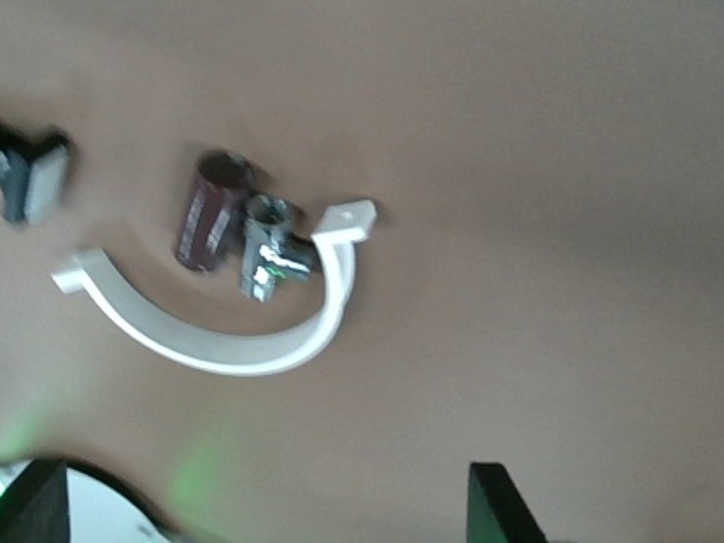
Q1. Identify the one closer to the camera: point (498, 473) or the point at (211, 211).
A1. Point (498, 473).

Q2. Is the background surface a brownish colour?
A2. Yes, it is brownish.

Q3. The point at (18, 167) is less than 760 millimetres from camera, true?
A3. Yes.

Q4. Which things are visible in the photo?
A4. A white curved bracket, a dark brown cylinder, a shiny metallic T-shaped fitting, a partly visible dark and grey object at the left edge, a partly visible white rounded object at the lower left, and dark gripper fingers are visible on a brownish surface.

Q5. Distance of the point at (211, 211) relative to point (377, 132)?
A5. About 89 millimetres.

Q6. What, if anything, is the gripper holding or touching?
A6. Nothing that can be seen.

